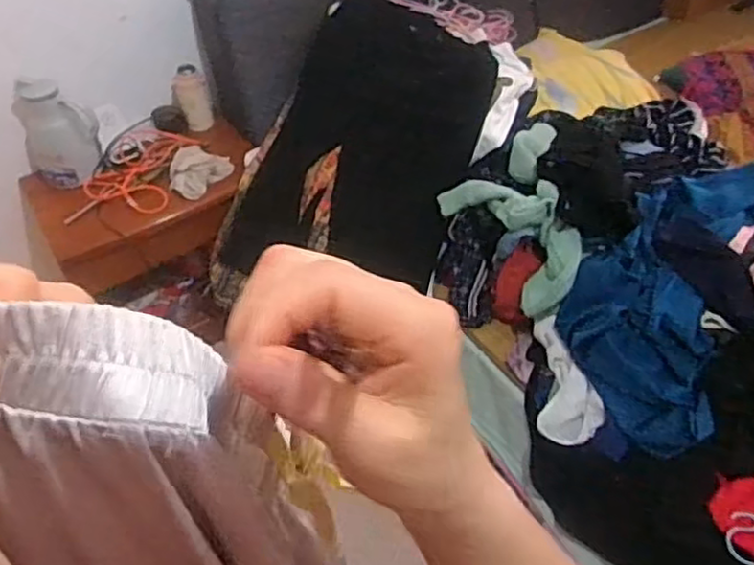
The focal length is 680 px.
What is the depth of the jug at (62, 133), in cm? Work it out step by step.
Endpoints: (41, 79), (75, 187)
True size ≈ 27.8 cm
Apparent size = √((75 − 41)² + (187 − 79)²) = 113 px
Distance = focal length × true size ÷ apparent size = 680 × 27.8 ÷ 113 = 167.3 cm
